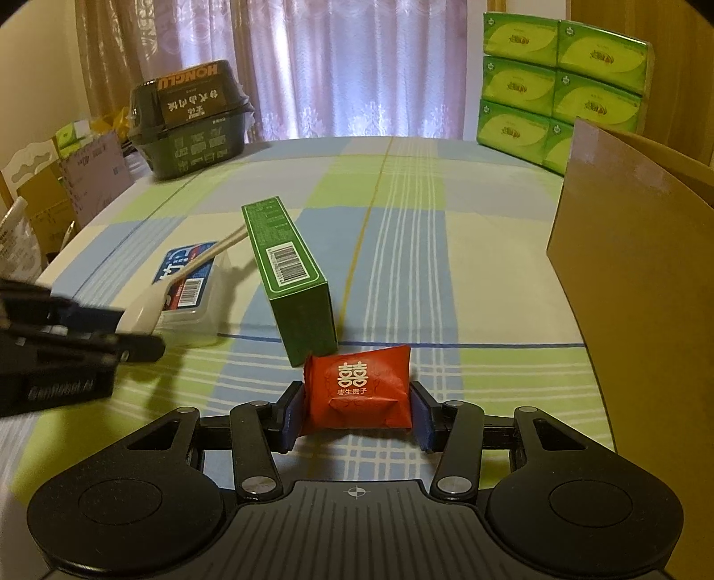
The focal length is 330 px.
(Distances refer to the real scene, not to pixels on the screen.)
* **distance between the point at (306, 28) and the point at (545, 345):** 141.2 centimeters
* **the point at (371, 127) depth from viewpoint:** 127.7 centimeters
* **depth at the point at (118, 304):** 24.5 centimeters
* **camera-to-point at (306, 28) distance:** 97.1 centimeters
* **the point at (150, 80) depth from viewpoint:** 33.8 centimeters
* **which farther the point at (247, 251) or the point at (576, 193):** the point at (247, 251)
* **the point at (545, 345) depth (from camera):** 19.4 centimeters
